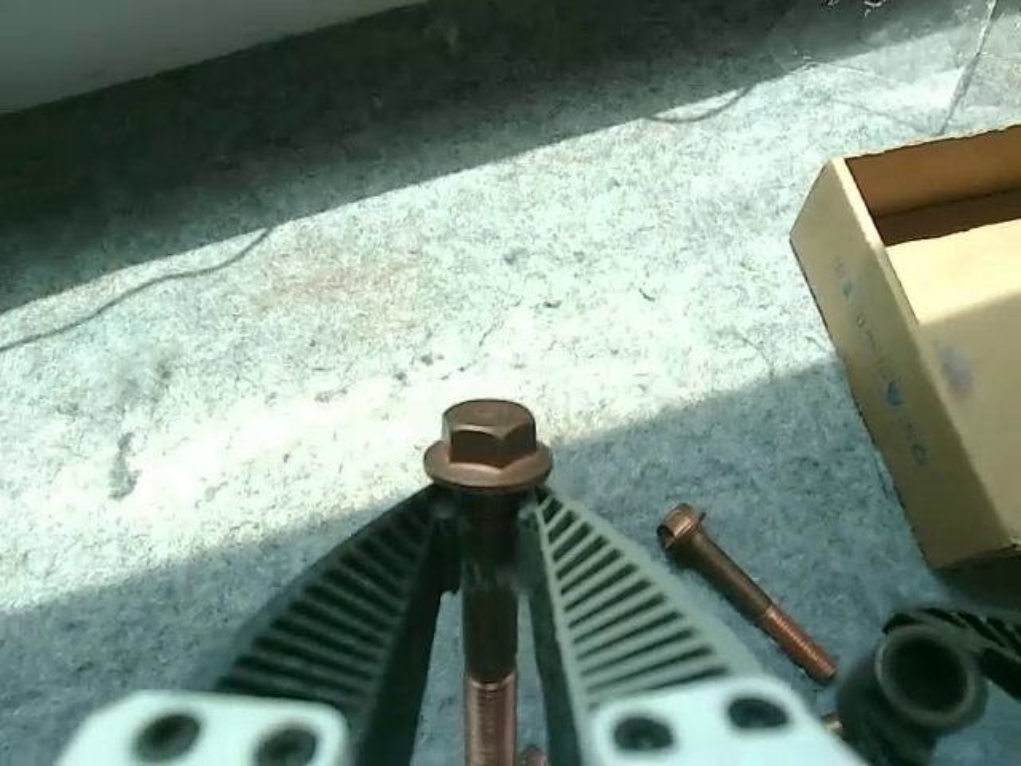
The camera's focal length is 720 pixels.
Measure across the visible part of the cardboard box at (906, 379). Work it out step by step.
True span ~ 14.2 cm
Endpoints: (906, 147), (906, 513)
Span in the image = 513 - 147 = 366 px
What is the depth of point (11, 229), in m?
0.346
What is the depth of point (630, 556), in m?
0.098
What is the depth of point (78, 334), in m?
0.320
